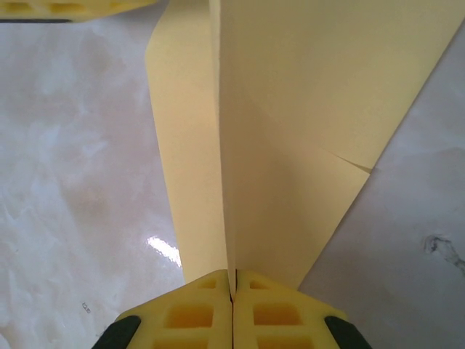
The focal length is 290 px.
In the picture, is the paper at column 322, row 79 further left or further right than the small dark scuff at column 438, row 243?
left
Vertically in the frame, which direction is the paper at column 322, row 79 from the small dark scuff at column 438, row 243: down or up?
up
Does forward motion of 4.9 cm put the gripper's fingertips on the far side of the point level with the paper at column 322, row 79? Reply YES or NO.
YES
